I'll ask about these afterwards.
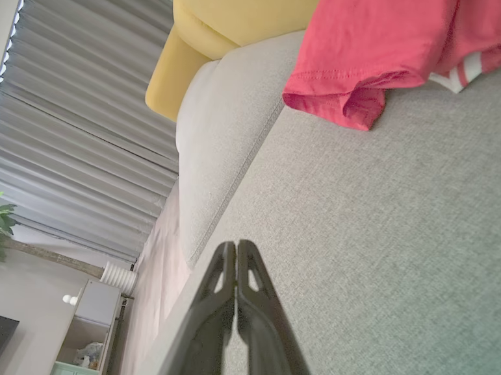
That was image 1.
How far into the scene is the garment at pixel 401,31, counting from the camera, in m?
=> 0.19 metres
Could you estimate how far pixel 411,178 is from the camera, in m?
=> 0.18 metres
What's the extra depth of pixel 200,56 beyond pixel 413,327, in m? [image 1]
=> 2.48 metres
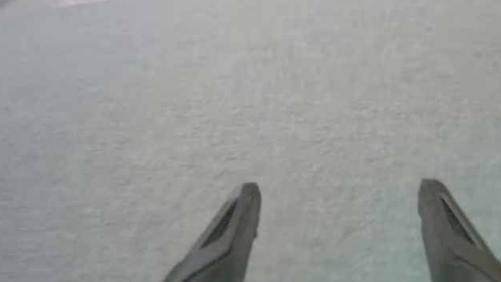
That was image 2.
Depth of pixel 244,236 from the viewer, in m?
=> 0.09 metres
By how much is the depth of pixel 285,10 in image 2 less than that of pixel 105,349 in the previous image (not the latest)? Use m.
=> 2.11 metres
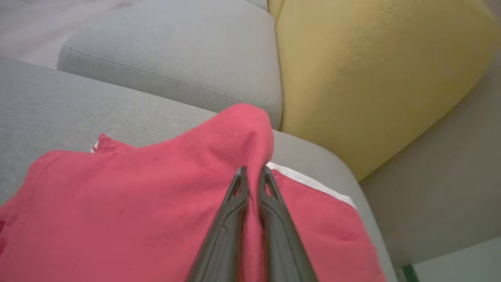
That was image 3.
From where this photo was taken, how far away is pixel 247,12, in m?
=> 1.05 metres
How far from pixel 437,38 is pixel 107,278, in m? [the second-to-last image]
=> 0.20 metres
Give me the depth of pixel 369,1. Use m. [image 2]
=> 0.27 metres
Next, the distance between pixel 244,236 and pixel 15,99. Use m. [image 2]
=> 0.24 metres
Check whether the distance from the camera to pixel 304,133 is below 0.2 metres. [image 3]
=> no
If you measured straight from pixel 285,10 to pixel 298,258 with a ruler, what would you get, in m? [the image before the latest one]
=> 0.20 metres
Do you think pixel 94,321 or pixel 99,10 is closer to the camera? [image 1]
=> pixel 94,321
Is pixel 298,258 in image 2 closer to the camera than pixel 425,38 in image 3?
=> yes
